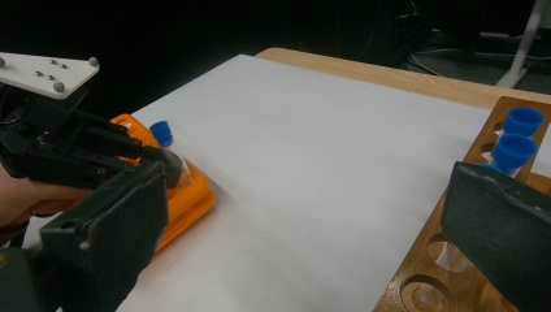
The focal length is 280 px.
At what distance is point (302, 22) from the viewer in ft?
5.138

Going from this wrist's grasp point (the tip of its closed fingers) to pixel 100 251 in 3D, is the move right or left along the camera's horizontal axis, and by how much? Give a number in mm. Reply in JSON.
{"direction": "left", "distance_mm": 45}

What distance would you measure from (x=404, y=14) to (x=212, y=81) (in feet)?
5.068

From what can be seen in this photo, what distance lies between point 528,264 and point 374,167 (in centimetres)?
26.4

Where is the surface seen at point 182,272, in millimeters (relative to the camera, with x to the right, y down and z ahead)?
(-87, 110, 265)

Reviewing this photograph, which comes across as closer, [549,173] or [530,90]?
[549,173]

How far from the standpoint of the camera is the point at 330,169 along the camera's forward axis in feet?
1.076

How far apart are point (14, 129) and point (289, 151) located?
10.46 inches

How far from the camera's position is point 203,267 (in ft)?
0.870

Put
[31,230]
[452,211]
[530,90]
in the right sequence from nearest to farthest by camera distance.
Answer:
1. [452,211]
2. [31,230]
3. [530,90]

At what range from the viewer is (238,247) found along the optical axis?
10.77 inches

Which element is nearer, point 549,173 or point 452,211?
point 452,211

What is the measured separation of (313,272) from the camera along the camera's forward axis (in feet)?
0.791

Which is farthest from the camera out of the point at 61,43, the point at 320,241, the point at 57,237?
the point at 61,43

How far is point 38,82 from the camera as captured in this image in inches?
7.61

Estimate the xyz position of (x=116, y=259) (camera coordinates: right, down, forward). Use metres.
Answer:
(-0.036, 0.023, 0.063)

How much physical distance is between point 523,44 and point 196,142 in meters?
1.631

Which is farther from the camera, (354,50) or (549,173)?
(354,50)

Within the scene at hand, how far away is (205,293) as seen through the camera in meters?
0.246

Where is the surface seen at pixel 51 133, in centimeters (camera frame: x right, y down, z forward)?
(-17.9, -1.8, 22.4)

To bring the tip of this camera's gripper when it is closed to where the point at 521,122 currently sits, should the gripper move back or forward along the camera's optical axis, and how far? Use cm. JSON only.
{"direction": "forward", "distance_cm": 4.7}

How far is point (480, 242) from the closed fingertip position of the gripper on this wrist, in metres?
0.062

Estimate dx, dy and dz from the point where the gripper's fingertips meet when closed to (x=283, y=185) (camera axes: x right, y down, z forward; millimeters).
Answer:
(1, 27, 213)

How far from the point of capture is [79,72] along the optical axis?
0.217 meters

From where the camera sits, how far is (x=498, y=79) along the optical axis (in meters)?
1.452

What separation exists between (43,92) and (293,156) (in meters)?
0.249

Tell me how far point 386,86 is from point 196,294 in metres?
0.419
